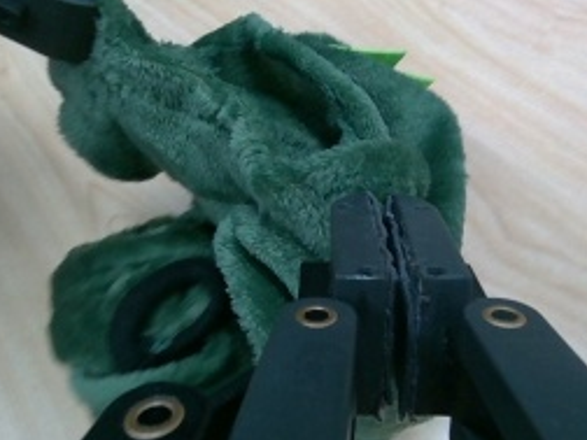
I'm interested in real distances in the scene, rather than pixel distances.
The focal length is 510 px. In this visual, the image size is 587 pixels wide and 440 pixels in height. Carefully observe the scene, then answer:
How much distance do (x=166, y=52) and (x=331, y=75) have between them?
0.061 meters

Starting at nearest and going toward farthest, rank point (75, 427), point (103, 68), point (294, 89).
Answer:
point (294, 89), point (103, 68), point (75, 427)

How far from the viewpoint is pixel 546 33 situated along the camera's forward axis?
27.9 cm

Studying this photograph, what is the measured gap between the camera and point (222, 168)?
13.1 cm

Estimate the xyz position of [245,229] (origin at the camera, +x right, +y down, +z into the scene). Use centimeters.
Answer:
(-1.0, 0.2, 11.4)

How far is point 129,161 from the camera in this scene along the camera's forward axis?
181 millimetres

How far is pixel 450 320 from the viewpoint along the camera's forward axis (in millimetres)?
75

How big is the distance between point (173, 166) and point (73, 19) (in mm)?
56

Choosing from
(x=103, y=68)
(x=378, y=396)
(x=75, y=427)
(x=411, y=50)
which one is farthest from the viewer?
(x=411, y=50)

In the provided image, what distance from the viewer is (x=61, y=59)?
167mm

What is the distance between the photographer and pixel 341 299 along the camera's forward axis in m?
0.078

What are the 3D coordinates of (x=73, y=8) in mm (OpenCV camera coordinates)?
(-66, -64, 156)

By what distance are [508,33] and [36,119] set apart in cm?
28.8

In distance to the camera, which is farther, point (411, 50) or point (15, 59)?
point (15, 59)

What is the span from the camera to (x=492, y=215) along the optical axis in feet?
0.718

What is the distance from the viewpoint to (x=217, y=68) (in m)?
0.148

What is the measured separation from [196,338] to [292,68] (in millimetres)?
95

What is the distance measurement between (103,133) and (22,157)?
156 mm

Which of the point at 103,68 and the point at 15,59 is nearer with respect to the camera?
the point at 103,68

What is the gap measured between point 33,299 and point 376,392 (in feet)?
0.685

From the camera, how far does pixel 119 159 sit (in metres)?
0.180

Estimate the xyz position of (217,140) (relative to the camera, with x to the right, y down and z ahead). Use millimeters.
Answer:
(-19, -20, 129)

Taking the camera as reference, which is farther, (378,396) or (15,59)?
(15,59)
